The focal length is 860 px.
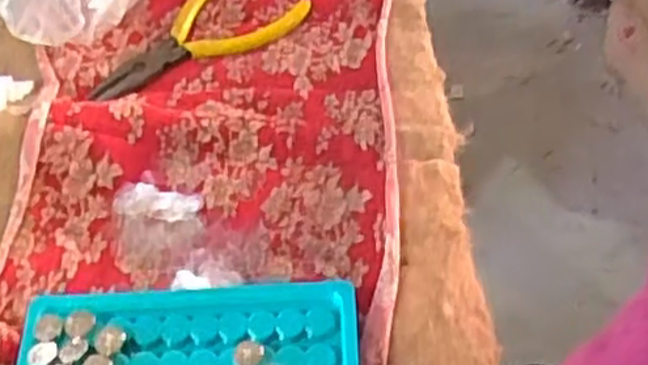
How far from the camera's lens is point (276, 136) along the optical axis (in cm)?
42.3

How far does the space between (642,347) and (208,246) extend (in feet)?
0.623

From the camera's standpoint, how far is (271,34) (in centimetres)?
46.4

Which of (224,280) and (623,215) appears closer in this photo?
(224,280)

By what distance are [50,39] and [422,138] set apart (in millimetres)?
191

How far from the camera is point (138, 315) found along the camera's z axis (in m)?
0.353

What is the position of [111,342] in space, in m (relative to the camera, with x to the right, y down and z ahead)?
(-0.083, 0.063, 0.342)

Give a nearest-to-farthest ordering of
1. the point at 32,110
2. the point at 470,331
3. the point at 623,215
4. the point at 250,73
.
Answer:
the point at 470,331 < the point at 32,110 < the point at 250,73 < the point at 623,215

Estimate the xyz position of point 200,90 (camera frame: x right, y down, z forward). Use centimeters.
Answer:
(-6.3, -4.7, 44.5)

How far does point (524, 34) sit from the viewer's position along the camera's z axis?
144.0 cm

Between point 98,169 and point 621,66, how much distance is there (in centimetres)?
105.7

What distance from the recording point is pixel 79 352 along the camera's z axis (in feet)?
1.116

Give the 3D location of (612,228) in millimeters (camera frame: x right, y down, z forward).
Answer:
(404, 64, 1185)

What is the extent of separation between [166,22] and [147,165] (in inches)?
4.05

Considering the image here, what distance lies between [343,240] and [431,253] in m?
0.041

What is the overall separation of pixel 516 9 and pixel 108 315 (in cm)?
126.9

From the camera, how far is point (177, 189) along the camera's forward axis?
40.8 cm

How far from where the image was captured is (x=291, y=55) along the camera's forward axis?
453 mm

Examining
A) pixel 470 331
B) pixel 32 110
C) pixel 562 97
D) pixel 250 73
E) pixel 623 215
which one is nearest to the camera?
pixel 470 331

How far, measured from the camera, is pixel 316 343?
34.3 cm

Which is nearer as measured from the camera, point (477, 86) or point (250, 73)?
point (250, 73)

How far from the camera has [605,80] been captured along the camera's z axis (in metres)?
1.345

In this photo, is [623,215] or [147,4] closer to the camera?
[147,4]
